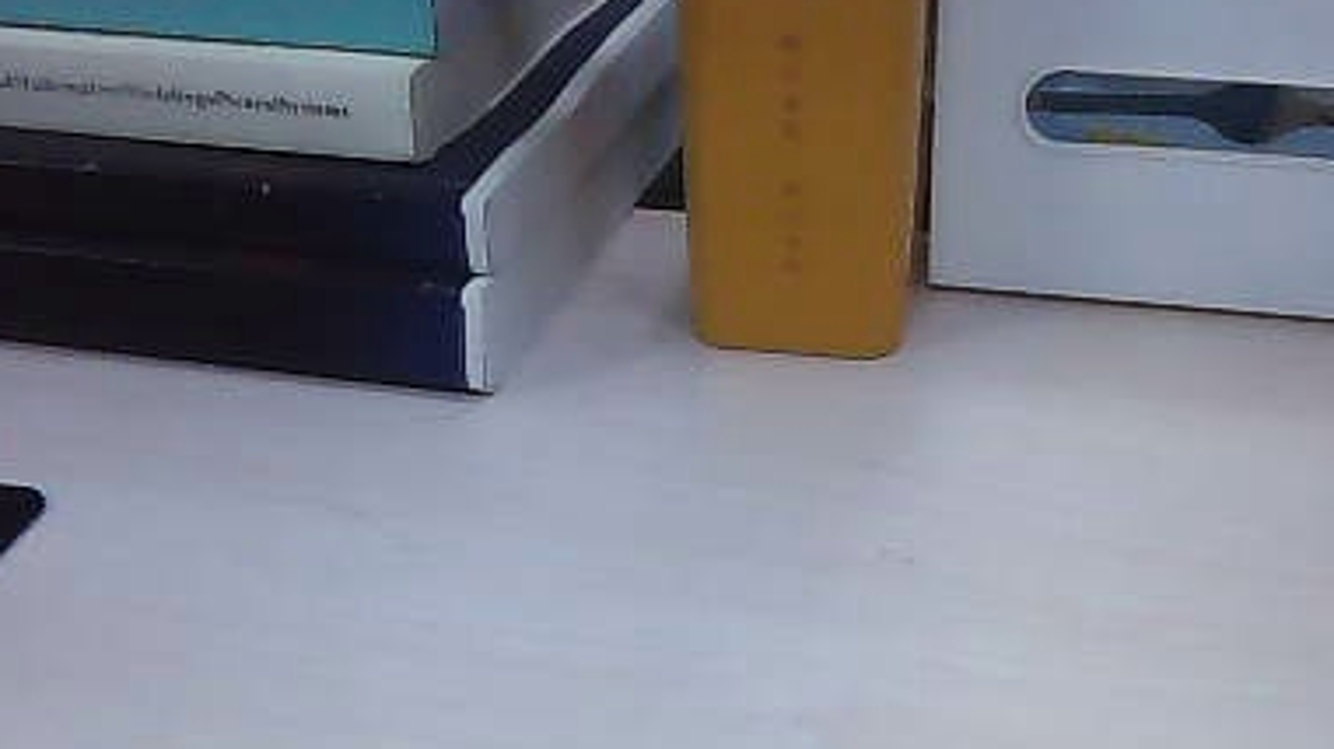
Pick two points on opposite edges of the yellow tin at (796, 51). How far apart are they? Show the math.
True span ≈ 6.1 cm
Endpoints: (682, 43), (926, 61)
Span in the image = √((926 - 682)² + (61 - 43)²) = 245 px
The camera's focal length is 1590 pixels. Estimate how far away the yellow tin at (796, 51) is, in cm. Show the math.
Depth = focal length × true span / span in the image = 1590 × 6.1 / 245 = 39.6 cm
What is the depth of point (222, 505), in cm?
37.6
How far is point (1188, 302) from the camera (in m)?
0.46
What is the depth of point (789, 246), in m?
0.42
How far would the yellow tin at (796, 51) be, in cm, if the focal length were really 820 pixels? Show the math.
Depth = focal length × true span / span in the image = 820 × 6.1 / 245 = 20.4 cm
